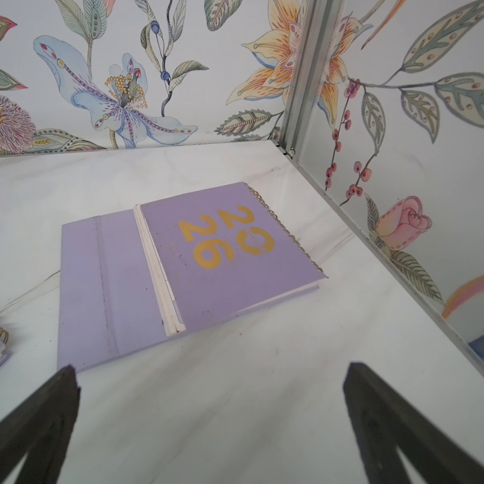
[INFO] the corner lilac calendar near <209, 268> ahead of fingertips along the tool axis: 14 centimeters.
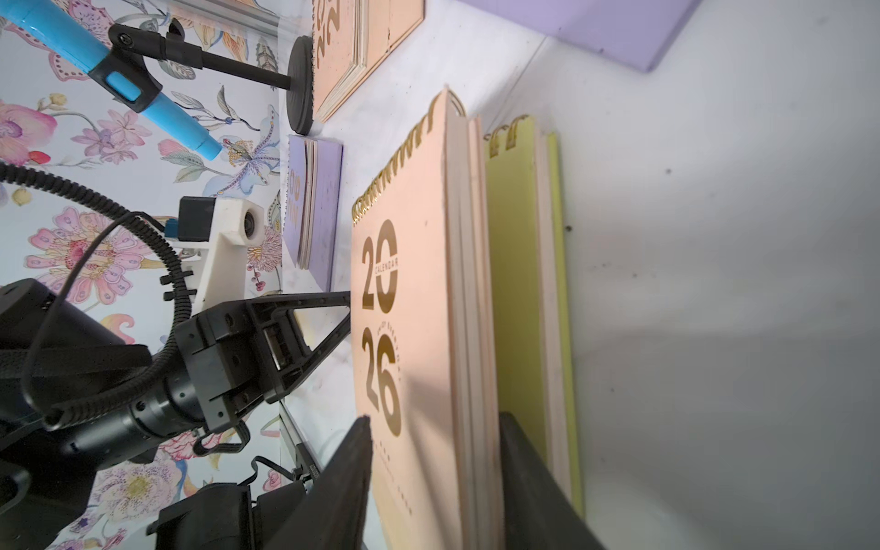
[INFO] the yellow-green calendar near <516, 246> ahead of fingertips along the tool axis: 4 centimeters.
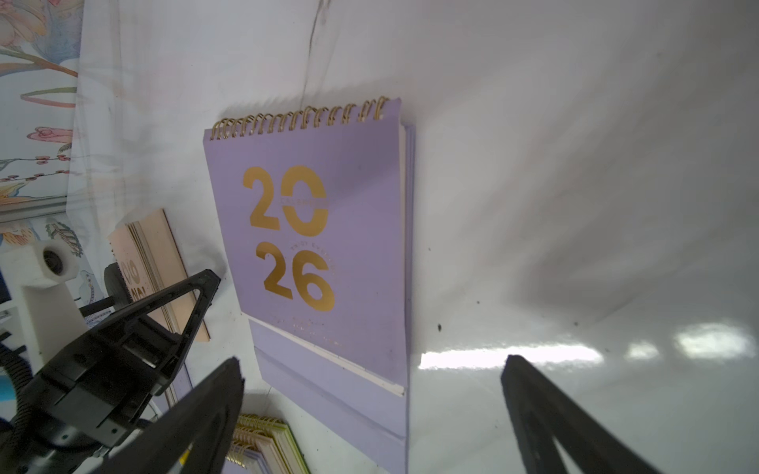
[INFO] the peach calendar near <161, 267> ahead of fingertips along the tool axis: 21 centimeters.
